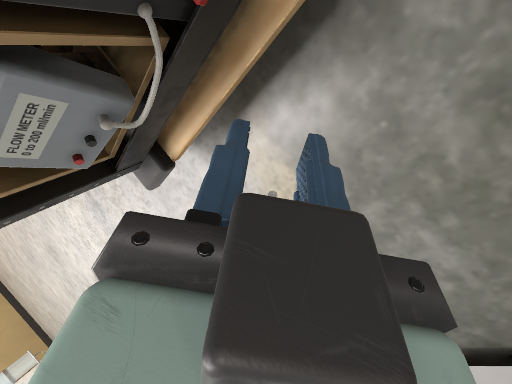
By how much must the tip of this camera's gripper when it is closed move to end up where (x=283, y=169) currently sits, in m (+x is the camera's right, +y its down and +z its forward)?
(0.050, -0.023, 0.411)

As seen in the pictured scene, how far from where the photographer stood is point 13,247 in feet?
8.397

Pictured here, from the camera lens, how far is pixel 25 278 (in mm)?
3049

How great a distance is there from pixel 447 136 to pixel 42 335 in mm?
6568

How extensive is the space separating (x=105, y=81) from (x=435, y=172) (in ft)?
1.646

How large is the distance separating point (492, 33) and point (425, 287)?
42.5 cm

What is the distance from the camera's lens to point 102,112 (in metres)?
0.301

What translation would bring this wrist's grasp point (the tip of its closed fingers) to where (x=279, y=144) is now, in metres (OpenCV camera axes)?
(0.039, -0.075, 0.388)

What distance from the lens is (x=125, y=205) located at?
100.4cm

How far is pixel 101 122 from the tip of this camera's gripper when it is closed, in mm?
247

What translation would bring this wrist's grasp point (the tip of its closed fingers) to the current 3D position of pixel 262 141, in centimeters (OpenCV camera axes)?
(0.3, -8.5, 40.6)

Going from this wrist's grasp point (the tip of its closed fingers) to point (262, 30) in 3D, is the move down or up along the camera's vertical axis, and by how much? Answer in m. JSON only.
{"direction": "up", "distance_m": 0.183}

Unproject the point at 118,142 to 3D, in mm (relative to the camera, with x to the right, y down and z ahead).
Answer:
(-231, -83, 423)

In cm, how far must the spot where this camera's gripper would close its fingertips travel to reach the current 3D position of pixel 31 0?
19.2

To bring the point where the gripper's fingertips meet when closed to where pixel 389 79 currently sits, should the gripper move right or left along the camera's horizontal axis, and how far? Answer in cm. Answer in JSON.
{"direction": "right", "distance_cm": 19.9}

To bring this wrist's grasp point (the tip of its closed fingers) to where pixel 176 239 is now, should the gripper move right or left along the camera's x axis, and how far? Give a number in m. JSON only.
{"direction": "left", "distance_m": 0.034}

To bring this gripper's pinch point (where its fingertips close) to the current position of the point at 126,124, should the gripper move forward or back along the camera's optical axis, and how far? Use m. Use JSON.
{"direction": "forward", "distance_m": 0.160}

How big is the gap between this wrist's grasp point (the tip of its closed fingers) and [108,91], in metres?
0.239

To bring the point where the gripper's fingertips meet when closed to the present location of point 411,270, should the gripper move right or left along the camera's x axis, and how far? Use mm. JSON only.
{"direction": "right", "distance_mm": 35}

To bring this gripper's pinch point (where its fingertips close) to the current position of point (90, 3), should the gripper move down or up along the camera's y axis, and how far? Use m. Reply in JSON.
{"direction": "up", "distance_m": 0.120}
